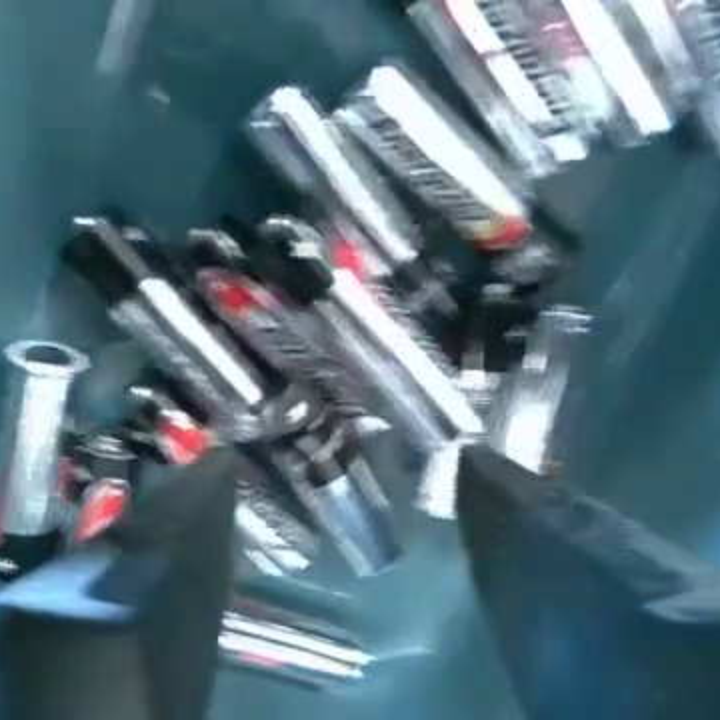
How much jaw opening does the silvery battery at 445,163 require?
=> Around 14 mm.
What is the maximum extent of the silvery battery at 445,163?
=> Around 41 mm.
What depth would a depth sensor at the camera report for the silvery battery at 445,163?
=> Around 114 mm.
